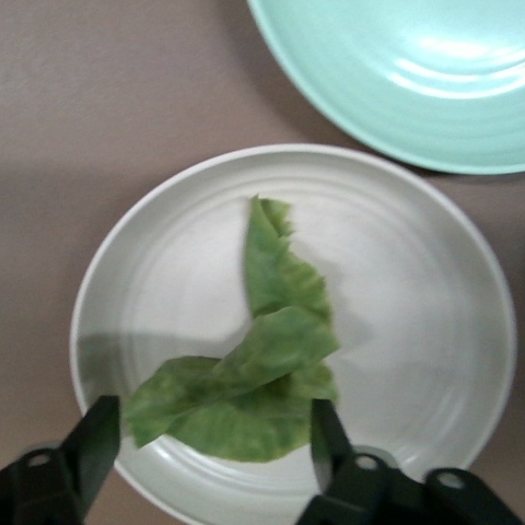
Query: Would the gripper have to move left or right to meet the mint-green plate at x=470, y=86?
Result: right
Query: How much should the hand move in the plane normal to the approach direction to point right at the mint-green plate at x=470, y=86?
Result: 4.1 inches right and 5.3 inches up
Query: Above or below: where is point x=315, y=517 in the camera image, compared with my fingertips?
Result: below
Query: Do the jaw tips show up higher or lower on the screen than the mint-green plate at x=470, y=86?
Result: lower
